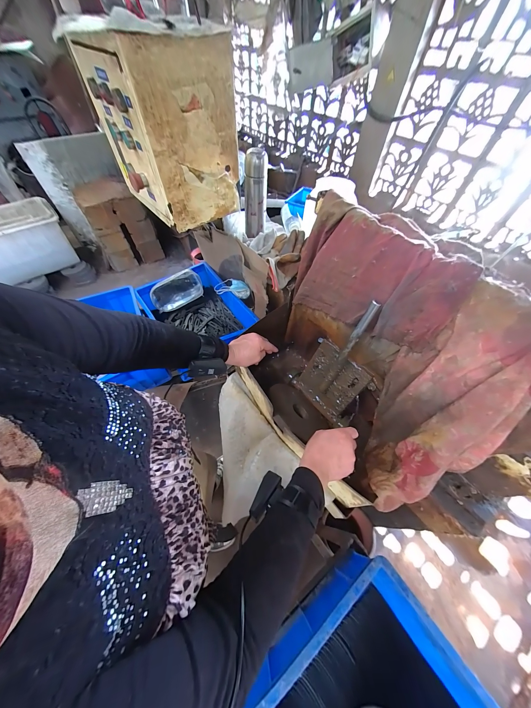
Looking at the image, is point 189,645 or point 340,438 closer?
point 189,645

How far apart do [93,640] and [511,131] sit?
2.637m

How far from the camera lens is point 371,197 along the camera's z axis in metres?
2.282

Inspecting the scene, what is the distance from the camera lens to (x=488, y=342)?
38.4 cm

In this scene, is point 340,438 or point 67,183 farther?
point 67,183

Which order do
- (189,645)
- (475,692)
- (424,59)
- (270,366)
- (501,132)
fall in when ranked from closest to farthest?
(189,645)
(475,692)
(270,366)
(501,132)
(424,59)

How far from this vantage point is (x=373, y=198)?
7.424 ft

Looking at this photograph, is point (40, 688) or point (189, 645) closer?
point (40, 688)

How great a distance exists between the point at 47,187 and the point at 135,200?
2.292ft

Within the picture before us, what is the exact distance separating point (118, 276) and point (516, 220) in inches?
123.28

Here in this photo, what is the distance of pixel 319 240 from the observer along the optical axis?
0.571m

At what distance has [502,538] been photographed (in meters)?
1.059

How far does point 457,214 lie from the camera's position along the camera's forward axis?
5.995ft

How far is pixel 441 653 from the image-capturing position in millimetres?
373

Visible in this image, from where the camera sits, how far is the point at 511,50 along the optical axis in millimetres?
1378

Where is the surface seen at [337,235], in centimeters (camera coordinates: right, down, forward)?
(16.6, -27.3, 52.3)

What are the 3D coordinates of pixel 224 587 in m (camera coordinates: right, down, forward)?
(-0.044, 0.252, 0.247)

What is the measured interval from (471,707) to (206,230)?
1.160m

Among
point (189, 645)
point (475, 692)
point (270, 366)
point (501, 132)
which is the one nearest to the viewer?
point (189, 645)

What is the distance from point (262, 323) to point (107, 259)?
2.006m

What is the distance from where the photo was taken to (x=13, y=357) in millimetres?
168

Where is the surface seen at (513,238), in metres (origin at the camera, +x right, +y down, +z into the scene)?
(1.778, -0.827, 1.632)

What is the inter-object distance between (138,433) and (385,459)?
51.0cm
